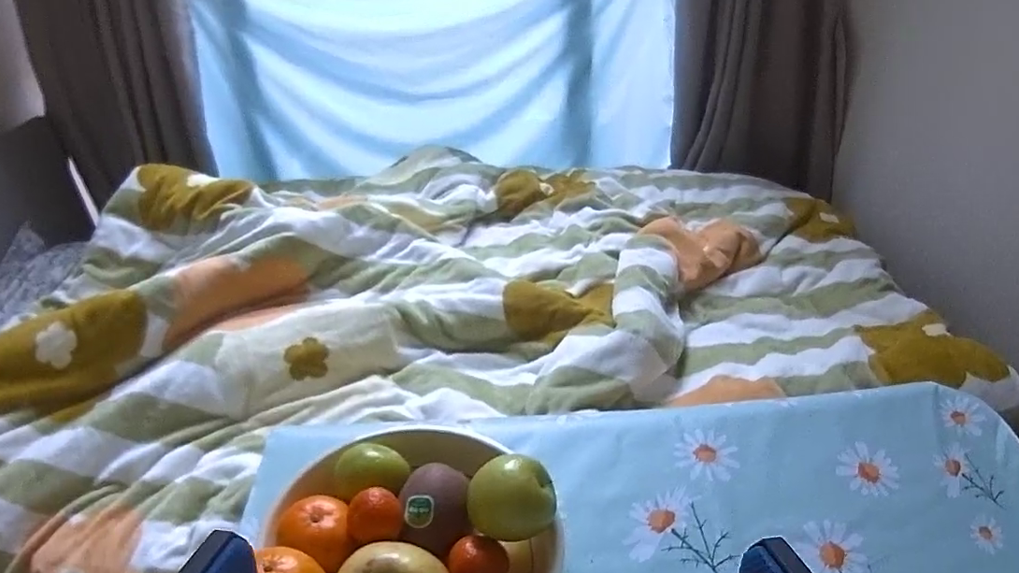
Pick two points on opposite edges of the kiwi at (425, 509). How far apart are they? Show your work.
True size ≈ 3.9 cm
Edge pixels: (403, 510), (466, 509)
Apparent size = √((466 − 403)² + (510 − 509)²) = 63 px
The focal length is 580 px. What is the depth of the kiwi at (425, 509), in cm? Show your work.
Depth = focal length × true size / apparent size = 580 × 3.9 / 63 = 35.9 cm
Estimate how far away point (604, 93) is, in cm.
145.4
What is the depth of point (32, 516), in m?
0.582
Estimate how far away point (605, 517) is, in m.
0.397
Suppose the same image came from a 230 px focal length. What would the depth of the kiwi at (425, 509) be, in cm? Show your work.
Depth = focal length × true size / apparent size = 230 × 3.9 / 63 = 14.2 cm
